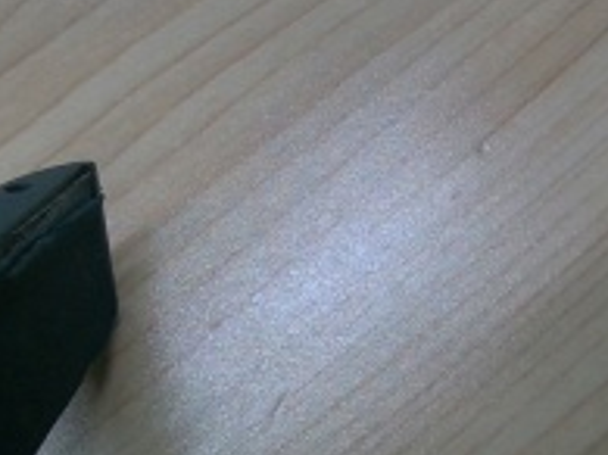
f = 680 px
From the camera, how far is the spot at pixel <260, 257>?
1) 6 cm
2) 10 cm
2) 10 cm
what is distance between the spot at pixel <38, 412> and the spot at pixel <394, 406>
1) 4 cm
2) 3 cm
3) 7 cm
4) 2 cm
1) 4 cm
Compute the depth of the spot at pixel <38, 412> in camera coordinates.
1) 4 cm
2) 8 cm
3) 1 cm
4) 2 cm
2) 8 cm
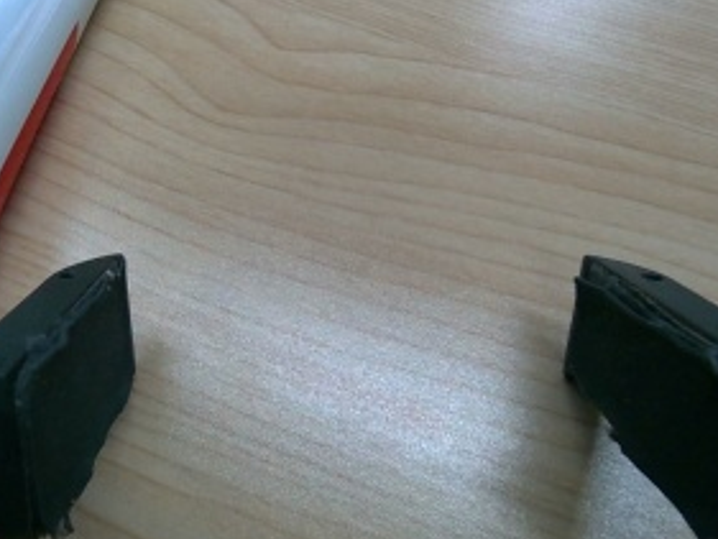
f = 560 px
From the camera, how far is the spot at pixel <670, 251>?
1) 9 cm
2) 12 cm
2) 12 cm
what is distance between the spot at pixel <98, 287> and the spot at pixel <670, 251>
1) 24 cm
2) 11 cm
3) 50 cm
2) 11 cm
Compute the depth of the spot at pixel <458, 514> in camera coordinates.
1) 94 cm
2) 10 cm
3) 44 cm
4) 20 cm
2) 10 cm
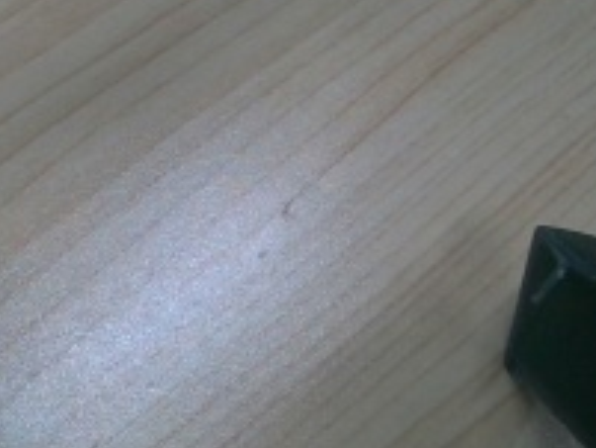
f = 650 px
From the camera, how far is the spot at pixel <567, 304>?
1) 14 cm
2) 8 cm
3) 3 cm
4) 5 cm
2) 8 cm
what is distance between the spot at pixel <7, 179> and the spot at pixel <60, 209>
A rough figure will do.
1 cm
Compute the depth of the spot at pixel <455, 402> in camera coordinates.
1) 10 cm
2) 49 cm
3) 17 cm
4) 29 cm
1) 10 cm
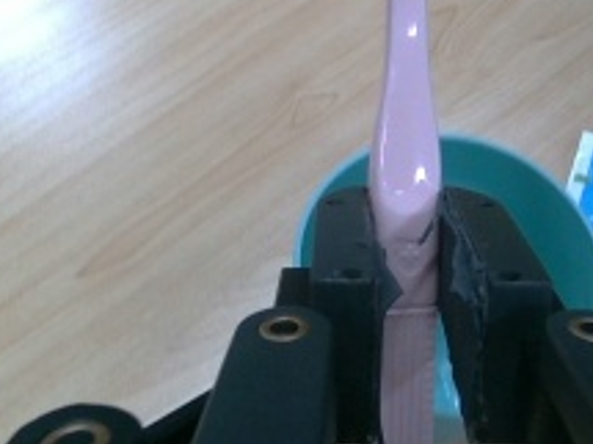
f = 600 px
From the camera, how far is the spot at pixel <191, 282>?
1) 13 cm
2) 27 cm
2) 27 cm
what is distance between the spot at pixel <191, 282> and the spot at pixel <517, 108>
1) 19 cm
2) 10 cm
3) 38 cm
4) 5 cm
1) 19 cm
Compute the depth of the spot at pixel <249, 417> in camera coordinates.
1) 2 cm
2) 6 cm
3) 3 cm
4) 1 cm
2) 6 cm
